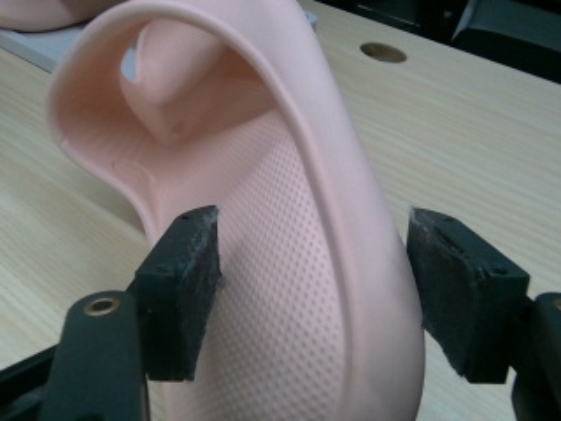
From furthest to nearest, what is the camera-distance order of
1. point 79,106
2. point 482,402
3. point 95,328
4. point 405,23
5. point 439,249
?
point 405,23 → point 79,106 → point 482,402 → point 439,249 → point 95,328

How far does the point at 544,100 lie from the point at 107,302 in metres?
0.42

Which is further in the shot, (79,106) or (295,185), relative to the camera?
(79,106)

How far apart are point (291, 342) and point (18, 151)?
20.7 cm

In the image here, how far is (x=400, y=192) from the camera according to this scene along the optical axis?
0.24 metres

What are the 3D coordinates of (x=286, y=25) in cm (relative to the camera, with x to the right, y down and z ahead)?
(0.2, -5.1, 10.5)

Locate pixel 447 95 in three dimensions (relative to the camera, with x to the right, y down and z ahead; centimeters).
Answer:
(15.1, -10.3, 34.2)

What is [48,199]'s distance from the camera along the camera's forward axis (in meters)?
0.19

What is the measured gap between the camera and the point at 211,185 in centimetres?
16.1

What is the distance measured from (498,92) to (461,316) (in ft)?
1.18

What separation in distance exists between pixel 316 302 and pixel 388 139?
21.2 cm

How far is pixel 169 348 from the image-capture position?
0.07m

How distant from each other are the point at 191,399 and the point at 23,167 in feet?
0.57

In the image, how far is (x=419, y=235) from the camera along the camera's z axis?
3.68 inches

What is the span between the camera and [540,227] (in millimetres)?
229

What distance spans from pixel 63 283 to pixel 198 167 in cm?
7.6

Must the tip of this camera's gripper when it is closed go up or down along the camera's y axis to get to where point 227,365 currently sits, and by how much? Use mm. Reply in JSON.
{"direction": "down", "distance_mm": 34}

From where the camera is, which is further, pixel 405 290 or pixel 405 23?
pixel 405 23

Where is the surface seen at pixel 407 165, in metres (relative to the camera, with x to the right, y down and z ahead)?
(0.086, -0.030, 0.257)

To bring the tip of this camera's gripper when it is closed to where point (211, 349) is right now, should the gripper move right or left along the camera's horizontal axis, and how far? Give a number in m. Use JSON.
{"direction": "left", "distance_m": 0.028}

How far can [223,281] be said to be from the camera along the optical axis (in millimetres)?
116

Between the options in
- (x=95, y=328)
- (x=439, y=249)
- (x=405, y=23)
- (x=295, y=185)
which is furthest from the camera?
(x=405, y=23)

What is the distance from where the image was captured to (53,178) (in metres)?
0.20

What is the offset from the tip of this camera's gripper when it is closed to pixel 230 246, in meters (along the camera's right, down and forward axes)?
(-0.025, 0.005, 0.011)

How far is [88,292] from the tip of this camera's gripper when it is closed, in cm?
10.6

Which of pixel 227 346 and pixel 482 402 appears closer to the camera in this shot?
pixel 227 346

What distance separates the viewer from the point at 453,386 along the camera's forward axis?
152mm
